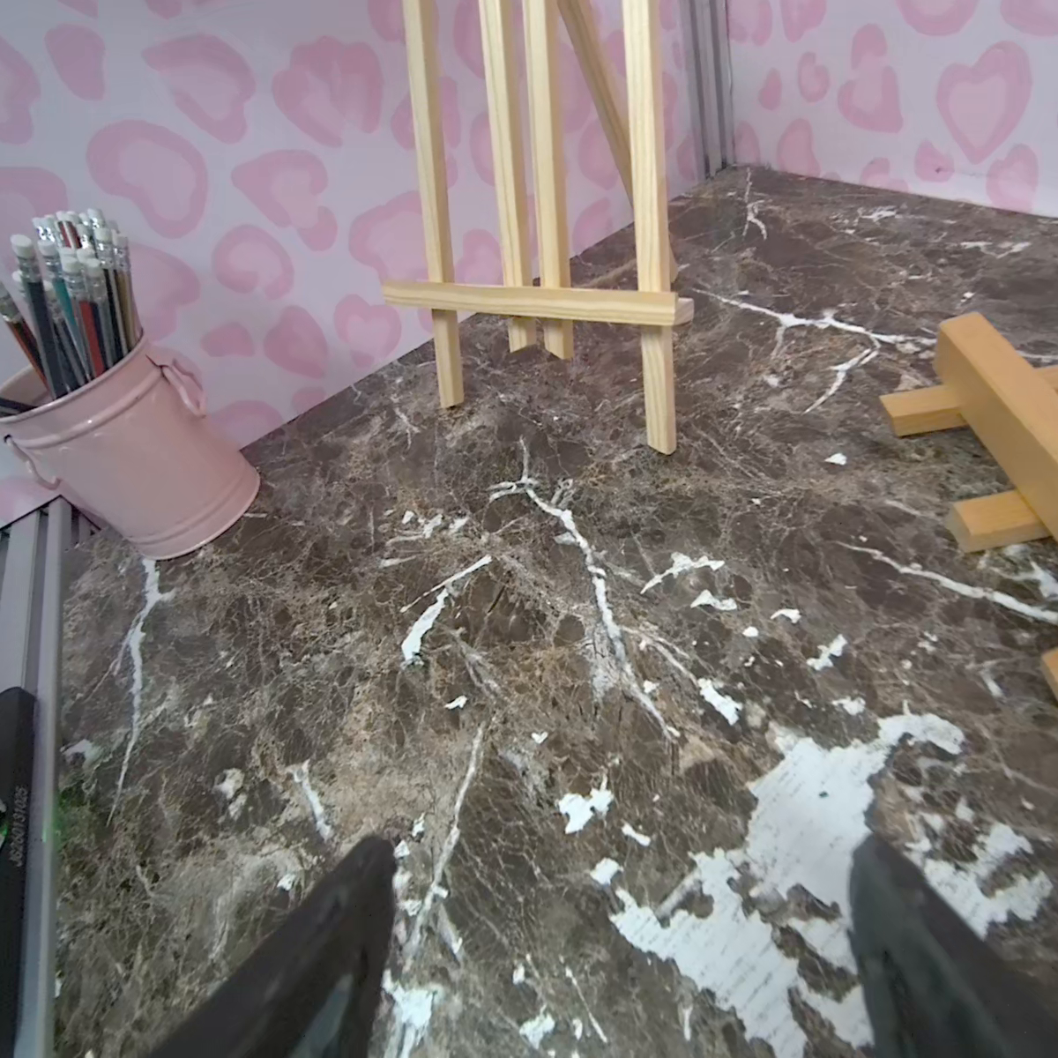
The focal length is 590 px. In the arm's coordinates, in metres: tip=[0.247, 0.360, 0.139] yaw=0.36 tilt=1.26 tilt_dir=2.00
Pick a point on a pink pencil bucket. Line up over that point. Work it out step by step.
Pink pencil bucket: pixel (118, 446)
Where the gripper would land: (714, 1016)
Error right in the picture ≈ -0.317 m
Error up in the picture ≈ 0.251 m
Picture right, in the arm's axes = (cos(yaw), sin(yaw)) = (cos(0.36), sin(0.36)) = (0.936, 0.352)
Picture up, in the arm's axes = (-sin(yaw), cos(yaw)) = (-0.352, 0.936)
Move = error right × picture right + error up × picture up = -0.317 × (0.936, 0.352) + 0.251 × (-0.352, 0.936) = (-0.385, 0.123) m
Target = tip + move = (0.247, 0.360) + (-0.385, 0.123) = (-0.138, 0.483) m
Length of the move = √((-0.385)² + 0.123²) = 0.404 m
Lined up already (within 0.02 m)? 0.404 ≥ 0.02, so no
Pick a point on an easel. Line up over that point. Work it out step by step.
Easel: pixel (553, 302)
Where the gripper would land: (714, 1016)
Error right in the picture ≈ -0.046 m
Error up in the picture ≈ 0.289 m
Picture right, in the arm's axes = (cos(yaw), sin(yaw)) = (cos(0.36), sin(0.36)) = (0.936, 0.352)
Picture up, in the arm's axes = (-sin(yaw), cos(yaw)) = (-0.352, 0.936)
Move = error right × picture right + error up × picture up = -0.046 × (0.936, 0.352) + 0.289 × (-0.352, 0.936) = (-0.145, 0.254) m
Target = tip + move = (0.247, 0.360) + (-0.145, 0.254) = (0.102, 0.614) m
Length of the move = √((-0.145)² + 0.254²) = 0.292 m
Lined up already (within 0.02 m)? 0.292 ≥ 0.02, so no
